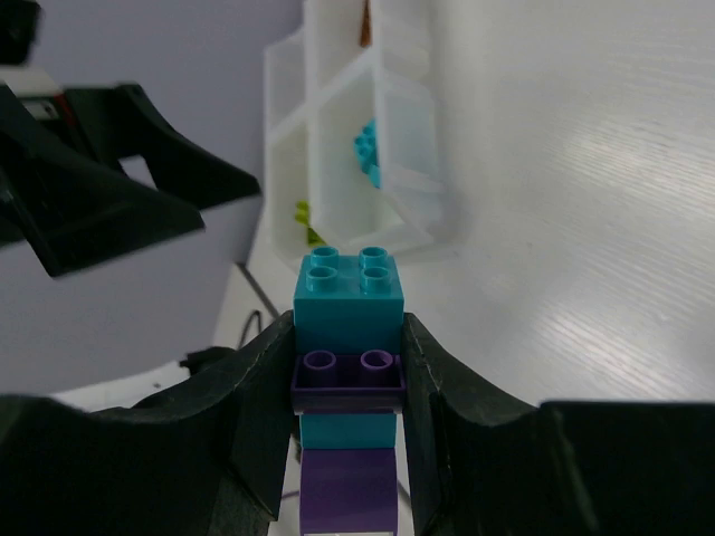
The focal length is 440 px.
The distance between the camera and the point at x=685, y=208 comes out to 27.1 cm.
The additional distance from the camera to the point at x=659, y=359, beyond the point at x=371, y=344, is 14.6 cm.
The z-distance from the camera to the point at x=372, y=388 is 12.2 cm.
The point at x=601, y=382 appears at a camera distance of 30.4 cm.
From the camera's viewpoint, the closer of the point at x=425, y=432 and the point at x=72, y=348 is the point at x=425, y=432.
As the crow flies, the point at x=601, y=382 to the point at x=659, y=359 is 4.2 cm.
